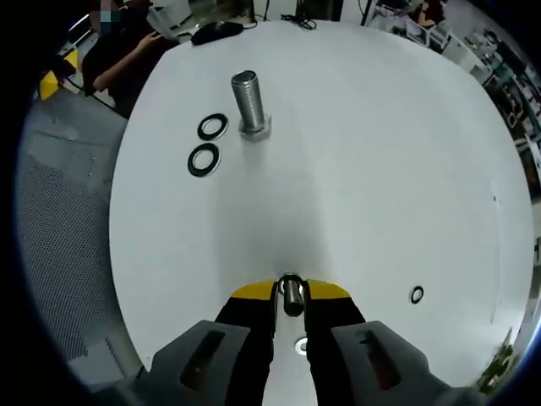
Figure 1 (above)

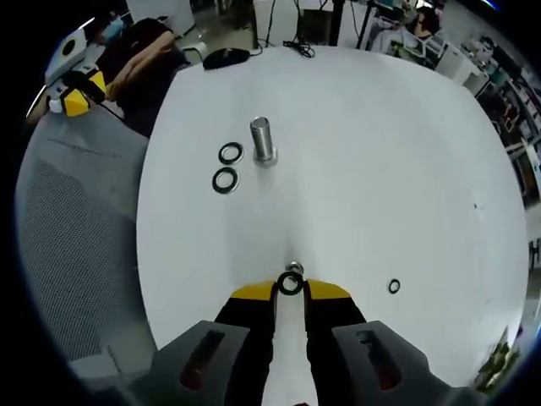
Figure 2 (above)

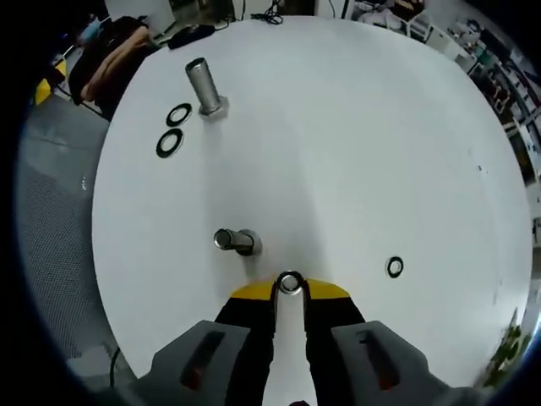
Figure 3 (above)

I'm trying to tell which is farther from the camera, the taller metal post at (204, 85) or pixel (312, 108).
Pixel (312, 108) is further.

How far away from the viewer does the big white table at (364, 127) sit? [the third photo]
About 161 mm from the camera.

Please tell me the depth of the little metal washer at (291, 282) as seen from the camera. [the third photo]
The depth is 122 mm.

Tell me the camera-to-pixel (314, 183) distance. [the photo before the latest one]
213 mm, roughly.

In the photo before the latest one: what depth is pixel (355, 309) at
68 mm.

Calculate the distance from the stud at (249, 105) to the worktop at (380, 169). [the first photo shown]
About 132 mm apart.

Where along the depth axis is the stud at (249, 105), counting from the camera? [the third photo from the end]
About 121 mm.

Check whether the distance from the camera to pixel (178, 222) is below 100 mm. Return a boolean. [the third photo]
False

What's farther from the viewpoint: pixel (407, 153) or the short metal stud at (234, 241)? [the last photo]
pixel (407, 153)

